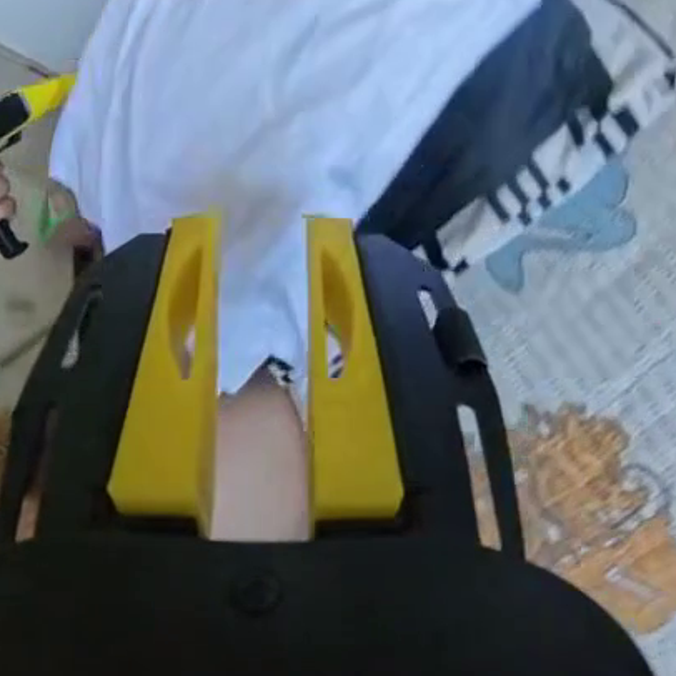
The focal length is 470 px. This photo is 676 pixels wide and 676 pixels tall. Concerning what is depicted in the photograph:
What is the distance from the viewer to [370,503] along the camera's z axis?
68 mm

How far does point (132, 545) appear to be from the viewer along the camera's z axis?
5.3 centimetres

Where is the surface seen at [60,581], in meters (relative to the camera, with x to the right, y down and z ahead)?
(-0.032, 0.032, 0.048)

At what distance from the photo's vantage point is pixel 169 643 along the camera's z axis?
0.046 meters

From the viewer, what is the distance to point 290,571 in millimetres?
54

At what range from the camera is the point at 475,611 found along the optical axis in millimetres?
54

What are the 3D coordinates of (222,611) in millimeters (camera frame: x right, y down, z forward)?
(-12, 32, 50)

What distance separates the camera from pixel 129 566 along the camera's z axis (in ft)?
0.167

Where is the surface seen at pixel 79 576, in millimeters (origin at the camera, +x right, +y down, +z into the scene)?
(-30, 31, 49)

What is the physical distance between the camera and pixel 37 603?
0.147 feet

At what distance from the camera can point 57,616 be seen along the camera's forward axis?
0.045 m

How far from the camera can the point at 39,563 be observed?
0.048m
